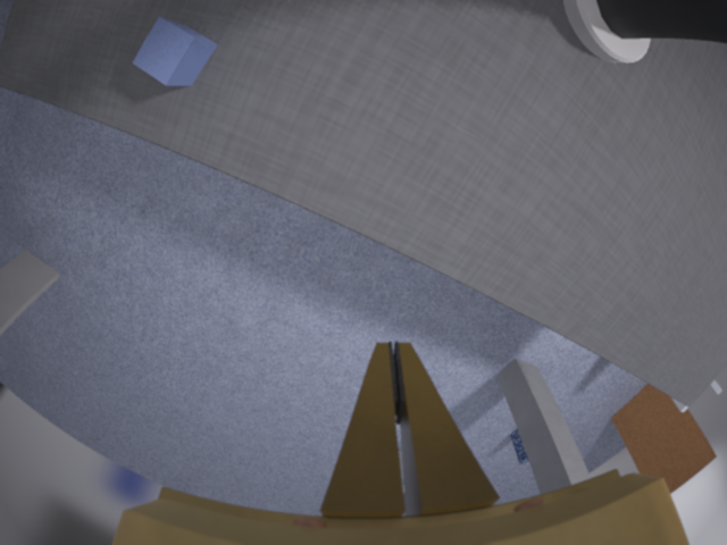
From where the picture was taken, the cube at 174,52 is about 13 cm away.
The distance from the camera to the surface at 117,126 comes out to 18 cm.
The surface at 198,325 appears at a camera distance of 122 cm.
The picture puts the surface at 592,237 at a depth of 24 cm.
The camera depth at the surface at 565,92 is 18 cm.
